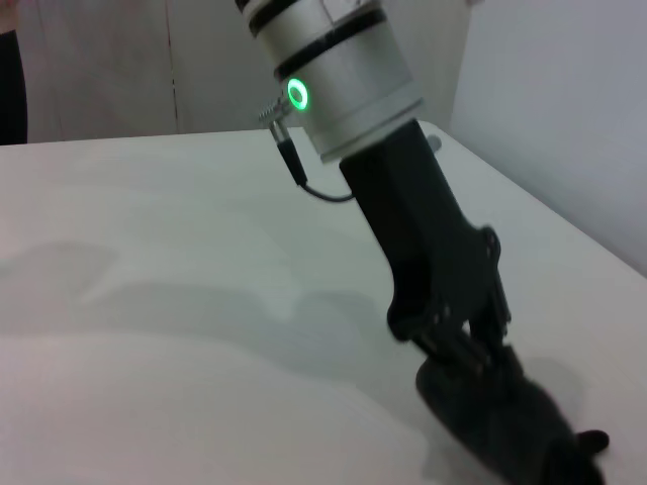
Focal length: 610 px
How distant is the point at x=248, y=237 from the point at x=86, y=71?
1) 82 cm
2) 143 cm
2
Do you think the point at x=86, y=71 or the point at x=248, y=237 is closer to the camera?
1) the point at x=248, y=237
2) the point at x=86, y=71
1
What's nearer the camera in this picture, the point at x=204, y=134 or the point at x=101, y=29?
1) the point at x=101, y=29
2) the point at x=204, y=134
2
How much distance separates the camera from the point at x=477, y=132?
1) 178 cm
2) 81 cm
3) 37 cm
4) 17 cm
2
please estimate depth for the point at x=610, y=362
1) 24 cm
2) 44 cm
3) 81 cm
2
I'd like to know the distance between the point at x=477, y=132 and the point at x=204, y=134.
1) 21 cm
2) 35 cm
2
